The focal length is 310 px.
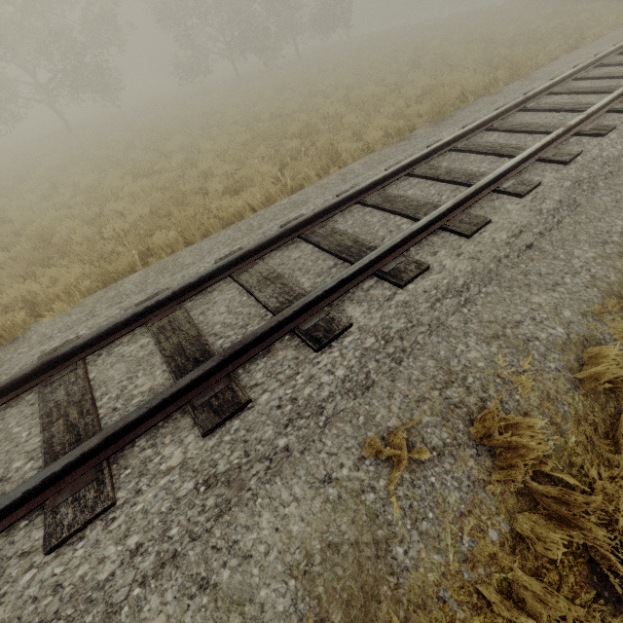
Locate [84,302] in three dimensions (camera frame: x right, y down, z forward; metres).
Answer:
(-3.65, -0.15, 5.00)

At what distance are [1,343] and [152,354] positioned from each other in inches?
116

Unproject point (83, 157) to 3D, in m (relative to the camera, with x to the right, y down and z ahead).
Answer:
(-11.46, -7.74, 15.63)

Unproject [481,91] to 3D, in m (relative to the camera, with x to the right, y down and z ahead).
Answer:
(5.13, -6.65, 9.40)

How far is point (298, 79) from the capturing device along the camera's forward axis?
19500 millimetres

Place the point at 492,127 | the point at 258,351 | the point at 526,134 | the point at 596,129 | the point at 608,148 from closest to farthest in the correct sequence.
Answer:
1. the point at 258,351
2. the point at 608,148
3. the point at 596,129
4. the point at 526,134
5. the point at 492,127

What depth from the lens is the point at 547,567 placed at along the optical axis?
2.10m

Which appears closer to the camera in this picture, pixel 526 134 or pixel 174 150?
pixel 526 134

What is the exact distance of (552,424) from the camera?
7.96ft

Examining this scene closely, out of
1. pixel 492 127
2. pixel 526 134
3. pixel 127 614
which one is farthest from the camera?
pixel 492 127

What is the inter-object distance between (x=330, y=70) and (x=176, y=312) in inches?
870

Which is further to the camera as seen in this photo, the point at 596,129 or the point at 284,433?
the point at 596,129

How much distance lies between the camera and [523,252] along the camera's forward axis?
145 inches

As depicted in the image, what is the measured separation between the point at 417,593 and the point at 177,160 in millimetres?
12319

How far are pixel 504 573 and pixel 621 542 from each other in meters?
0.89

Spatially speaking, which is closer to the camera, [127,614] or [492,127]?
[127,614]

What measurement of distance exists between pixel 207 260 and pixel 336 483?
12.3 ft

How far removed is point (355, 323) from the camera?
10.5 feet

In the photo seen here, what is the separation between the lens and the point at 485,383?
8.61 ft

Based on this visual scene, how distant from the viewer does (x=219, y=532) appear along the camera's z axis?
2207 millimetres

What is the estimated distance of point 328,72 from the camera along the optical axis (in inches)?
770

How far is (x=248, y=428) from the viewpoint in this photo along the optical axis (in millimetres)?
2596

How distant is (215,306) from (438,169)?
439 centimetres
